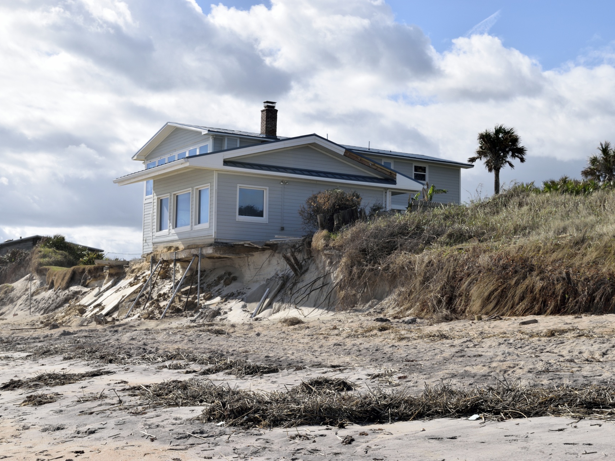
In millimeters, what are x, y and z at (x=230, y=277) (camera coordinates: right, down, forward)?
(-2510, 1512, 19938)

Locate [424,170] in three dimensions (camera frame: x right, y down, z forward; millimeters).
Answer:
(6008, -3070, 31539)

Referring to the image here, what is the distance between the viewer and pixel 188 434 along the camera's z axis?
5192 millimetres

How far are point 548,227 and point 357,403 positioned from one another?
32.7 ft

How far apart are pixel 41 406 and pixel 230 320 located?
393 inches

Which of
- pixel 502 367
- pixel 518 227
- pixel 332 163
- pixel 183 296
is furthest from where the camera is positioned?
pixel 332 163

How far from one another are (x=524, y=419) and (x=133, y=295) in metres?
18.2

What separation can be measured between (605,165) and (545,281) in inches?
861

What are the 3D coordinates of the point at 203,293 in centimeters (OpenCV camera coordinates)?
(-334, 201, 1973)

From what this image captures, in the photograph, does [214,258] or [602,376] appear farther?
[214,258]

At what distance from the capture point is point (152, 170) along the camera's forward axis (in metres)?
21.4

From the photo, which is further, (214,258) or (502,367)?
(214,258)

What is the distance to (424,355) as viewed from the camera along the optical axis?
8.44m

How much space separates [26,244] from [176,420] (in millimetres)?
39890

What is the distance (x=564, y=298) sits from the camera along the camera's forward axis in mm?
10798

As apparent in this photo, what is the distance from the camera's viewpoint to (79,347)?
485 inches

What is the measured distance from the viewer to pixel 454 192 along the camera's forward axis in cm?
3207

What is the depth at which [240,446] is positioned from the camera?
479 centimetres

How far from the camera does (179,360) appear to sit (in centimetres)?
968

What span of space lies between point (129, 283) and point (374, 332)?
47.4 feet

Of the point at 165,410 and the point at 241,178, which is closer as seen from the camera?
the point at 165,410

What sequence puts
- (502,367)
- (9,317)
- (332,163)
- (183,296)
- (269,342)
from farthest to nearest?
(9,317) > (332,163) > (183,296) > (269,342) > (502,367)

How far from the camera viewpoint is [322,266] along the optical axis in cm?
1686
